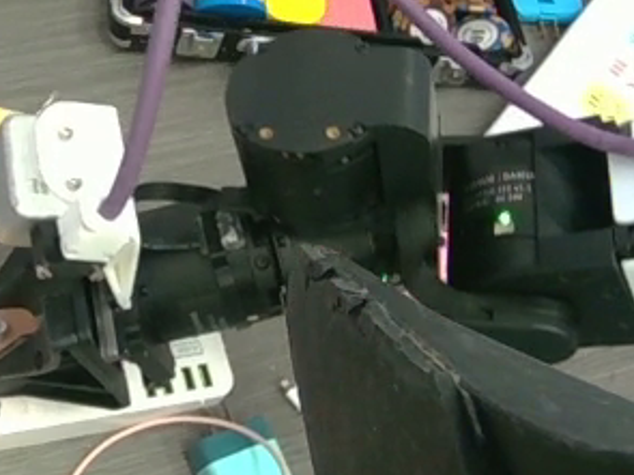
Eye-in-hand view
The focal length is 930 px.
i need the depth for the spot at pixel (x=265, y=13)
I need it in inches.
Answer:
around 23.8 inches
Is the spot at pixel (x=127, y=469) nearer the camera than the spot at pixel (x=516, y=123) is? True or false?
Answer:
true
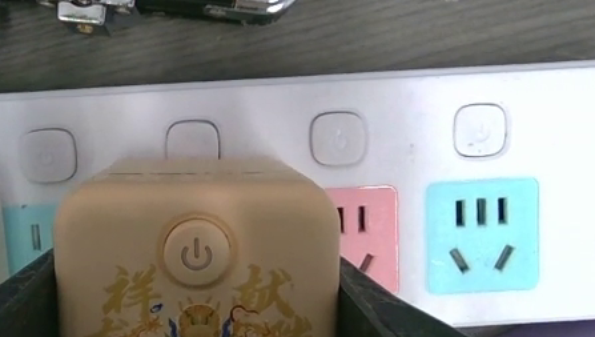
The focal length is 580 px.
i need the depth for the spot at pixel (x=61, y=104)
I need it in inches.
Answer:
around 6.2 inches
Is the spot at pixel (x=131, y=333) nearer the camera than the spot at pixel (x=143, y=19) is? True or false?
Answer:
true
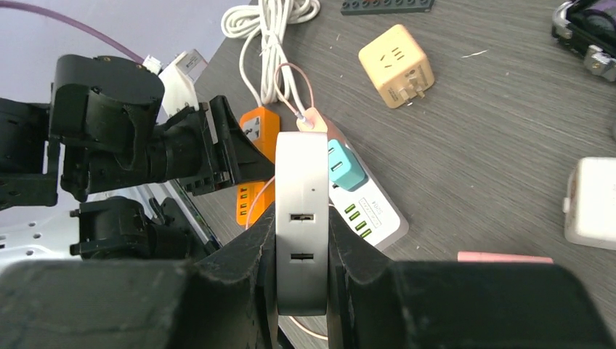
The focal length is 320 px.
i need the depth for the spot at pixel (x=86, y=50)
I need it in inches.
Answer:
around 20.8 inches
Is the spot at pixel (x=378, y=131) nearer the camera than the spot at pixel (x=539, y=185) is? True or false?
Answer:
false
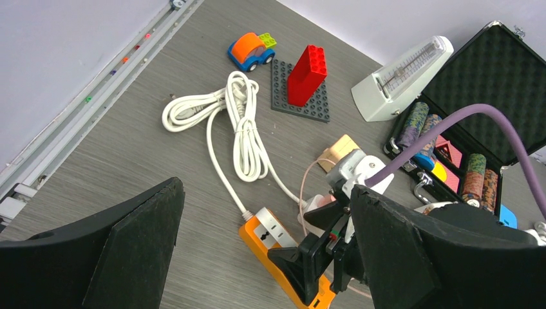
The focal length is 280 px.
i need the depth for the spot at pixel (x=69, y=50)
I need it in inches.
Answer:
around 15.3 inches
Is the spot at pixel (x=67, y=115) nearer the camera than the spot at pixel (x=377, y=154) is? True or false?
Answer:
true
